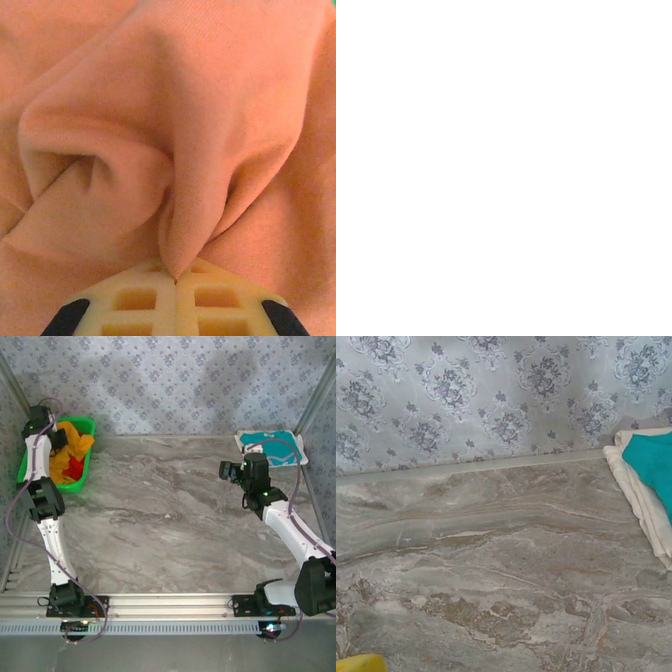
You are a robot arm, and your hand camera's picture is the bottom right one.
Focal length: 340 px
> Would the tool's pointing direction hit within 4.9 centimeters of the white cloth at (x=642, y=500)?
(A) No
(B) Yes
A
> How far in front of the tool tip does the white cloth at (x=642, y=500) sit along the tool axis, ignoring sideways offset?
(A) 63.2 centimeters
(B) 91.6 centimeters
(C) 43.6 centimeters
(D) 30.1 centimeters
D
